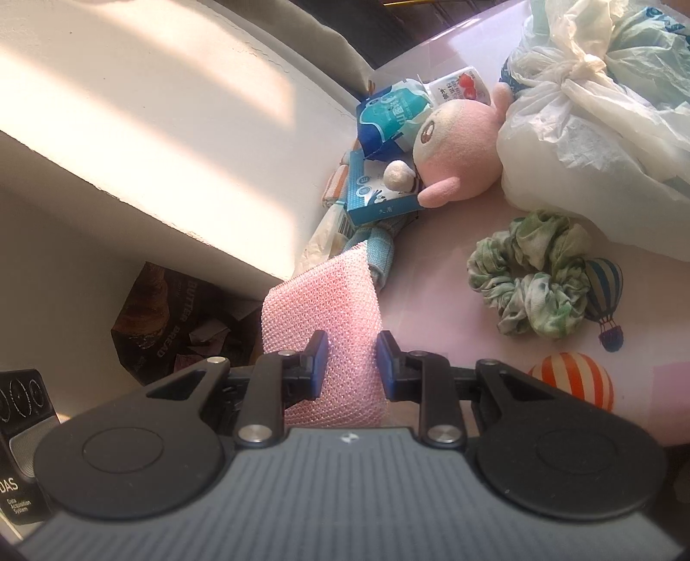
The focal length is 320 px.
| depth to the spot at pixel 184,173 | 0.297 meters |
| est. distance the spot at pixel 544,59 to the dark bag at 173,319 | 0.722 meters |
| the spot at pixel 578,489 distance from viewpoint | 0.034 meters |
